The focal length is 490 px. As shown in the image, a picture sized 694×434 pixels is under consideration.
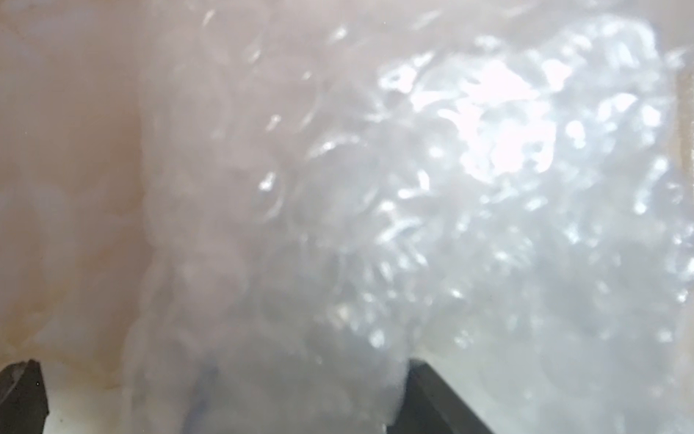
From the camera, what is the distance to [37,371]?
8.9 centimetres

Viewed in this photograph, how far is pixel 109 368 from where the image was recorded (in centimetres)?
11.1

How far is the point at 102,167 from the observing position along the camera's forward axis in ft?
0.325

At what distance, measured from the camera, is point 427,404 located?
94mm

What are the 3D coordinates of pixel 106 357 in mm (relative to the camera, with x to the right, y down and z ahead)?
(-55, 31, 110)

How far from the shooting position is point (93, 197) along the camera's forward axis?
99 millimetres

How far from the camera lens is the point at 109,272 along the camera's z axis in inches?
4.16

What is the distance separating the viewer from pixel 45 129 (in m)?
0.089

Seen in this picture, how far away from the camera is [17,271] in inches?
3.61

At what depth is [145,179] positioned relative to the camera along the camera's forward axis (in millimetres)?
107
